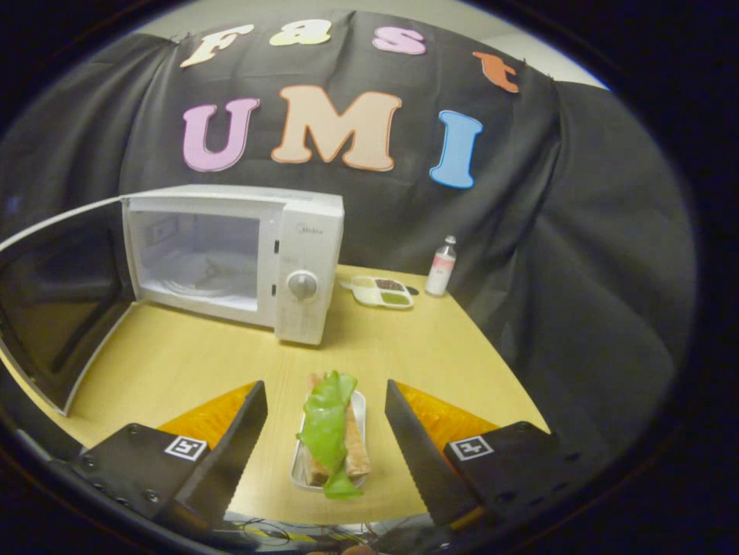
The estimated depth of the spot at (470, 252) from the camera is eighty-two centimetres.
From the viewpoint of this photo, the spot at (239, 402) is ten centimetres away.
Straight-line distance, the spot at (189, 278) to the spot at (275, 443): thirty-nine centimetres.
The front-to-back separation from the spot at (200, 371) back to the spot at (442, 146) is thirty-six centimetres.
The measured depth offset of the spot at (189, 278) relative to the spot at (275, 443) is nineteen centimetres.
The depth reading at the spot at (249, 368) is thirty-one centimetres.
